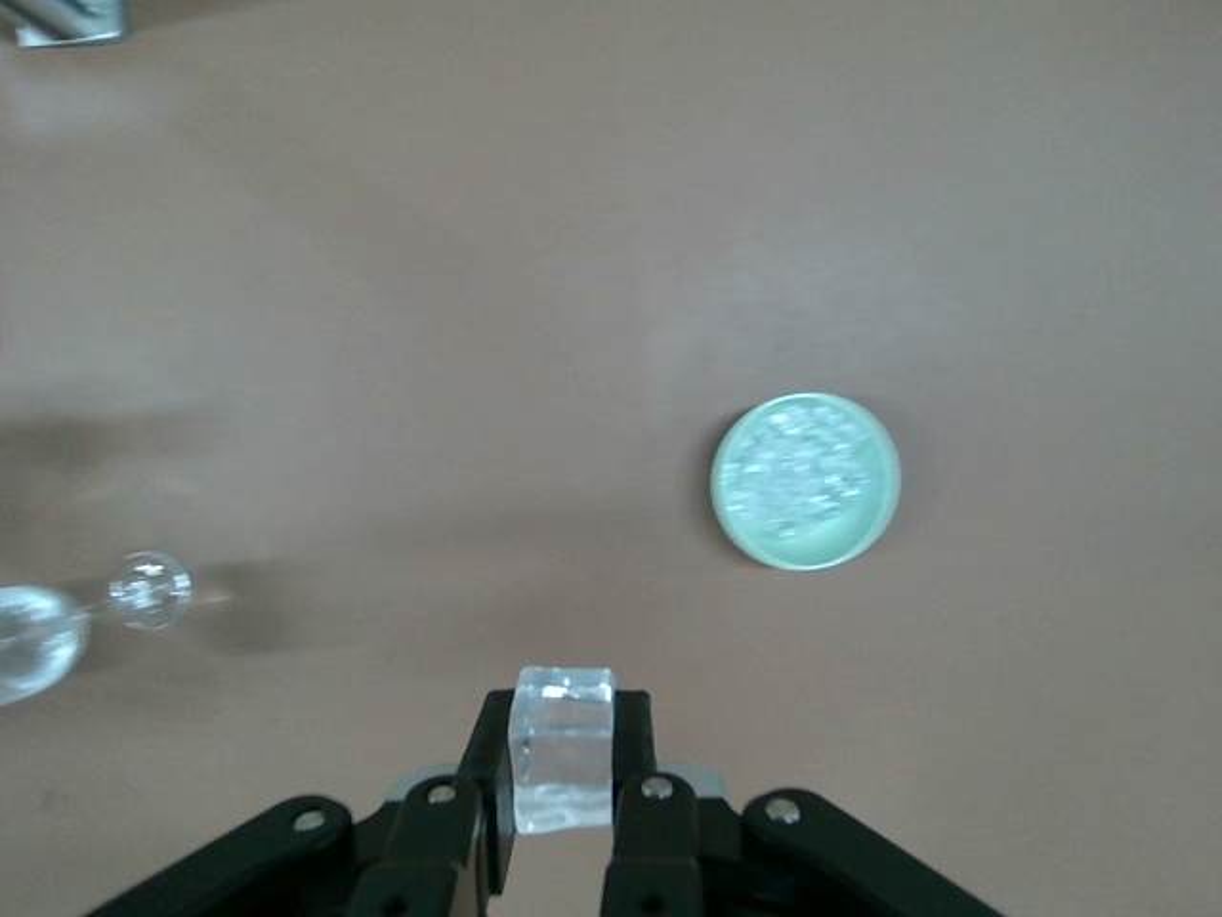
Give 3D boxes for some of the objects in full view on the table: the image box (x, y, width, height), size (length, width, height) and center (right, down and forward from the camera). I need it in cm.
1. light green bowl: [710, 394, 191, 177], [14.1, 13.5, 4.5], [15.1, 1.8, 58.6] cm

